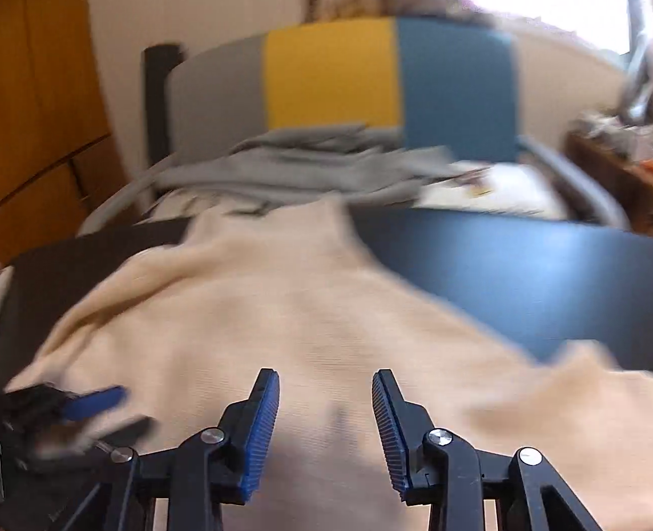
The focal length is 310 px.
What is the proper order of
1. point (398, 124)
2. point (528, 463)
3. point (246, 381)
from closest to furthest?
1. point (528, 463)
2. point (246, 381)
3. point (398, 124)

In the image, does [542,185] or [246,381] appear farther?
[542,185]

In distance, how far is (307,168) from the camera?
2.367 feet

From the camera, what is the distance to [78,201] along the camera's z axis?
0.976 meters

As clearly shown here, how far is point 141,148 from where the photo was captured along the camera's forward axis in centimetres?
120.9

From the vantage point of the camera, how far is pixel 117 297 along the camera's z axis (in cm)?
26.4

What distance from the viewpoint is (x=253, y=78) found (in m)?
0.790

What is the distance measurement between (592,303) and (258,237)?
37.5 cm

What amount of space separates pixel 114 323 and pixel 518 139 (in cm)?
102.6

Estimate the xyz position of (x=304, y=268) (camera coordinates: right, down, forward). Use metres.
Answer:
(-0.021, 0.003, 0.295)

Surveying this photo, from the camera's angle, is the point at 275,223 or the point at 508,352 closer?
the point at 508,352

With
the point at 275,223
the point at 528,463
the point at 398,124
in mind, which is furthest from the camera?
the point at 398,124

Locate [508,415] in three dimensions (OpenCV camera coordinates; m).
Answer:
(0.112, 0.089, 0.151)

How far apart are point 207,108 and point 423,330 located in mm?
942

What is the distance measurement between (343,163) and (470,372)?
64.2 centimetres

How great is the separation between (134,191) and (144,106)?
44.8 cm

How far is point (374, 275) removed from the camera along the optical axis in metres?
0.282

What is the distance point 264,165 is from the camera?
734 millimetres

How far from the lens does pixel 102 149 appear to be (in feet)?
3.641

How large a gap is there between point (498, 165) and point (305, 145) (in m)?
0.521

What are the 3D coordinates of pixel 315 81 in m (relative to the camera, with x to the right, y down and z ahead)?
(-0.031, -0.521, 0.769)

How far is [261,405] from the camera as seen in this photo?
0.094 meters

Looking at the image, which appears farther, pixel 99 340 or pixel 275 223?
pixel 275 223
